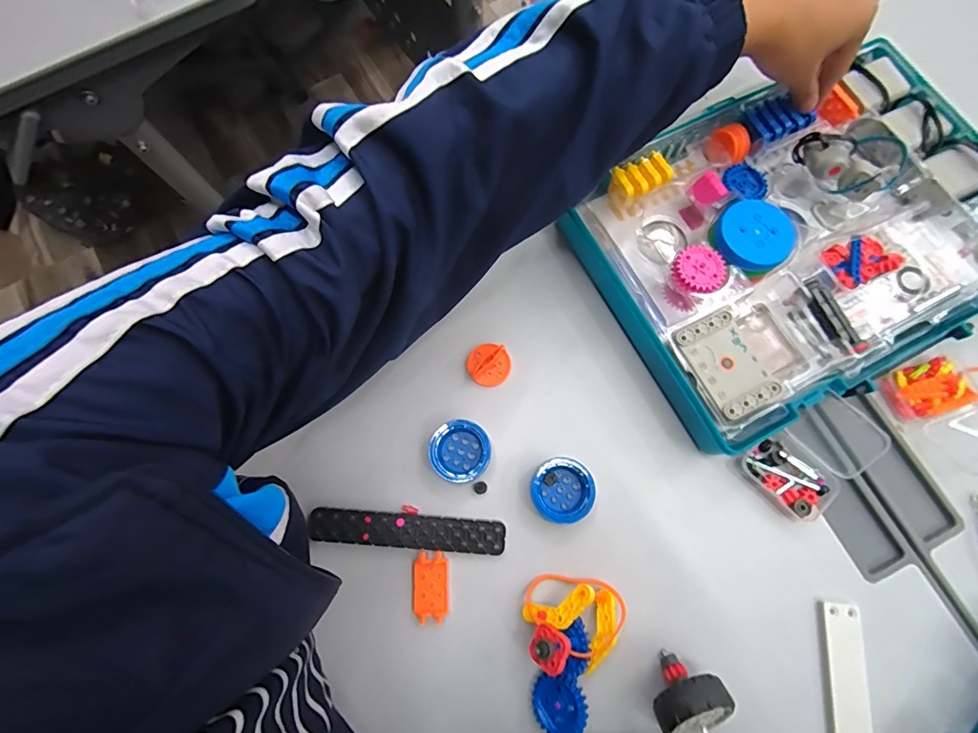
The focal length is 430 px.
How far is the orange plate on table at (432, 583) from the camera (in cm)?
32.7
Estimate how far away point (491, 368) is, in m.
0.354
